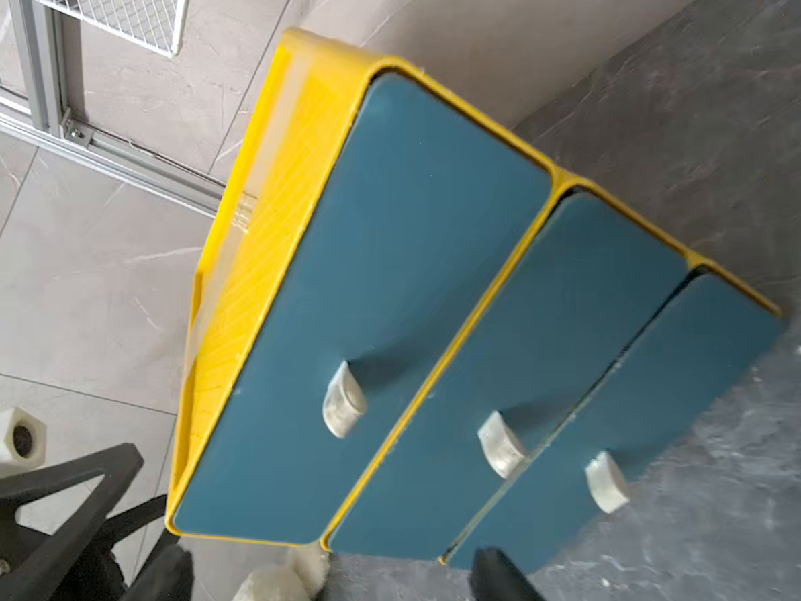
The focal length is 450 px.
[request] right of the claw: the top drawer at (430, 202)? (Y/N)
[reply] Y.
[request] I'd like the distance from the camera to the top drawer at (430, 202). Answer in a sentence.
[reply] The top drawer at (430, 202) is at a depth of 13.3 cm.
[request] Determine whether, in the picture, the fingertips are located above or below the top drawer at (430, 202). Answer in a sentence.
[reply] The fingertips appear below the top drawer at (430, 202) in the picture.
